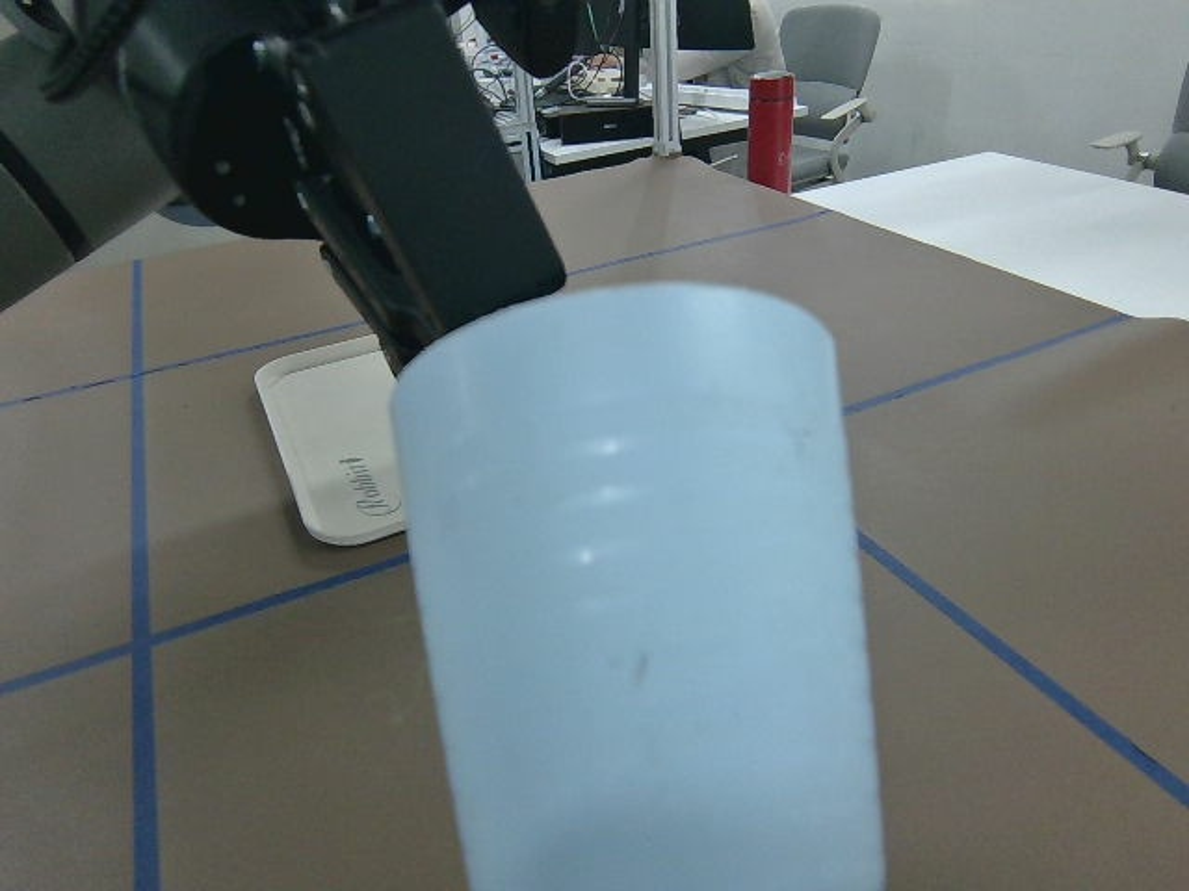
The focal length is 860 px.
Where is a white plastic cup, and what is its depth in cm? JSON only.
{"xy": [625, 453], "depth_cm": 12.3}
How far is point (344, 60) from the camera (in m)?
0.17
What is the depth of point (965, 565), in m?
0.48
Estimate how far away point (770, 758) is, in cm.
12.4
